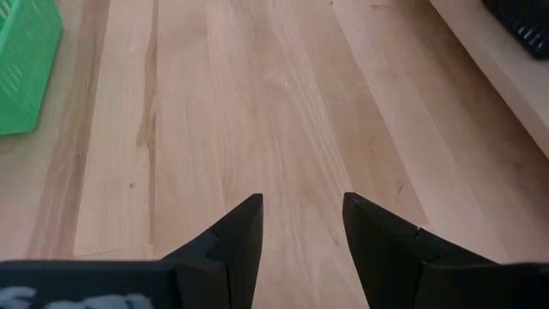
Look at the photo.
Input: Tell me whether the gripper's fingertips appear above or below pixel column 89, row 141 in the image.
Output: The gripper's fingertips appear below pixel column 89, row 141 in the image.
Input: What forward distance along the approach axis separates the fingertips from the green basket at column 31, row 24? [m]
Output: Close to 0.134 m.
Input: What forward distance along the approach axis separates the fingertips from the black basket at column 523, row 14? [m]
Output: Close to 0.154 m.
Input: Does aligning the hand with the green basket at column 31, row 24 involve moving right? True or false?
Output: false
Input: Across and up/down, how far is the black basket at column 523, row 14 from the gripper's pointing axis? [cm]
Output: It's 18.9 cm right and 8.4 cm up in the gripper's frame.
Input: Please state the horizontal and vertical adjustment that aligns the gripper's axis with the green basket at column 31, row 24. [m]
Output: Shift 0.195 m left and 0.075 m up.
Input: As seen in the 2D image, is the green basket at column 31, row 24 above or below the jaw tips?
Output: The green basket at column 31, row 24 appears above the jaw tips in the 2D image.
